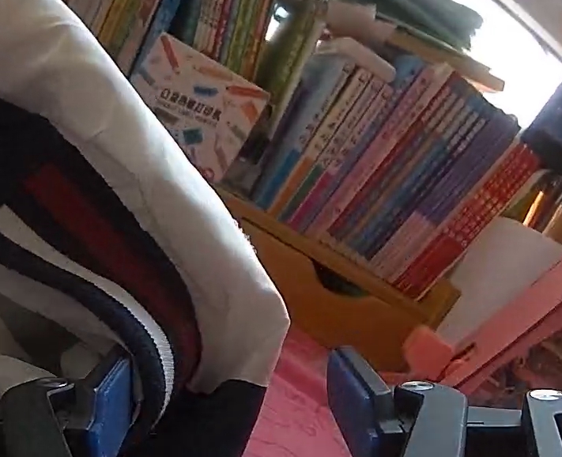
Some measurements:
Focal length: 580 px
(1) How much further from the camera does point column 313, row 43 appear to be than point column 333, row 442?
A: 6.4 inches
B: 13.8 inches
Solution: A
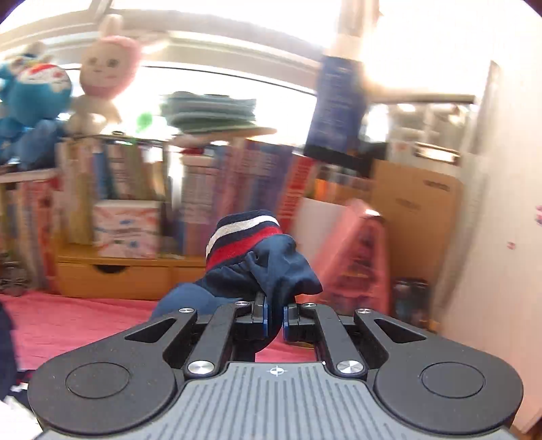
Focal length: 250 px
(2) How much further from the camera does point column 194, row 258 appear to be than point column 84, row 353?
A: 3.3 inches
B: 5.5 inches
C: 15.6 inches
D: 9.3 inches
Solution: C
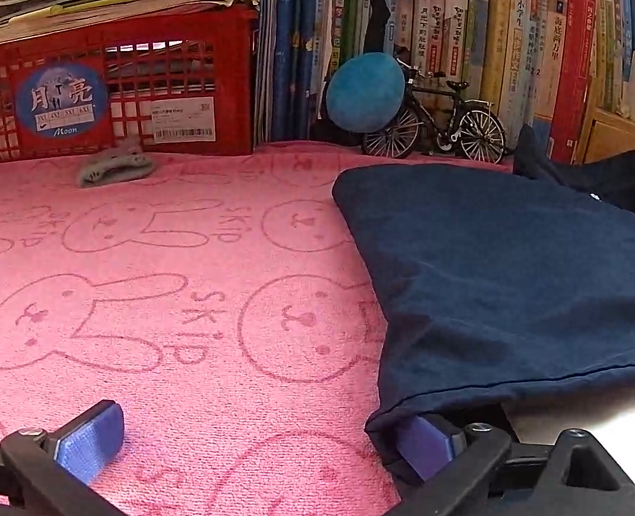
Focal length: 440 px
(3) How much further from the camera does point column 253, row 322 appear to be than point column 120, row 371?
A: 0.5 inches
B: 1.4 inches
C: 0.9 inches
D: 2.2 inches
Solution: B
